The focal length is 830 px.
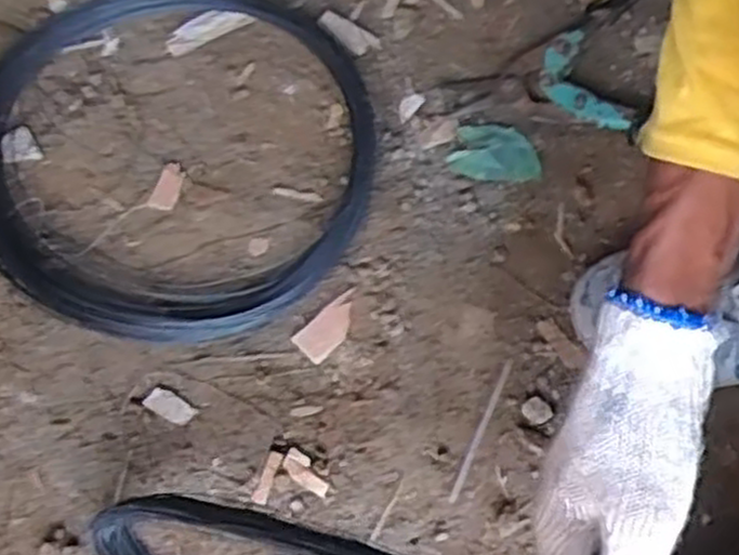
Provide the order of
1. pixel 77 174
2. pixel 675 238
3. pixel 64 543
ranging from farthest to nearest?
pixel 77 174
pixel 64 543
pixel 675 238

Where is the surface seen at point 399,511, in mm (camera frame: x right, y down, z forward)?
(19, 149, 532)

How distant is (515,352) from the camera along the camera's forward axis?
57.9 cm

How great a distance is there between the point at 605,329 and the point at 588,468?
0.202 feet

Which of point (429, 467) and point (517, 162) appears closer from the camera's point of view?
point (429, 467)

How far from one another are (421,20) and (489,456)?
369 millimetres

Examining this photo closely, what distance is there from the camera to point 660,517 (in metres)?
0.34

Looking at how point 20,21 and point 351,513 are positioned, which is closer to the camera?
point 351,513

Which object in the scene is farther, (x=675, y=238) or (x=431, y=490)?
(x=431, y=490)

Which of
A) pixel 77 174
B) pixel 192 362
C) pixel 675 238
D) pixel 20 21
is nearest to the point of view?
pixel 675 238

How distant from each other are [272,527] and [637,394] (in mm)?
216

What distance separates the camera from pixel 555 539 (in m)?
0.39

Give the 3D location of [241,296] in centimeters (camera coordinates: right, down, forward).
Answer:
(-8.8, 1.4, 57.6)

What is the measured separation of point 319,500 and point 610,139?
13.81 inches

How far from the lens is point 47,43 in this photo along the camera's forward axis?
68.3 cm

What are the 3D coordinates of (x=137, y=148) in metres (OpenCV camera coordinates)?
(-0.179, -0.099, 0.642)

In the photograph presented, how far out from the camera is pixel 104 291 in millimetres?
580

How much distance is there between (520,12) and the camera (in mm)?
707

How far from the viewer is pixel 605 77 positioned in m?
0.67

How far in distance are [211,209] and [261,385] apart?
0.14 m

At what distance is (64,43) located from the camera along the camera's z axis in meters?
0.68

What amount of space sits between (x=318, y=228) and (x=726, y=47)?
0.33 metres

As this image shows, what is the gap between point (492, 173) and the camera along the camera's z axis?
639 millimetres
